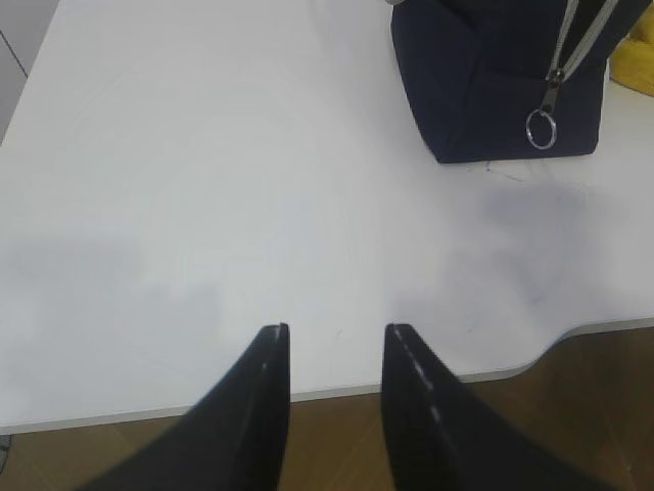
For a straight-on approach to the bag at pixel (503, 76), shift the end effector 12.3 cm to the right and 4.7 cm up.
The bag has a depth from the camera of 36.6 cm.
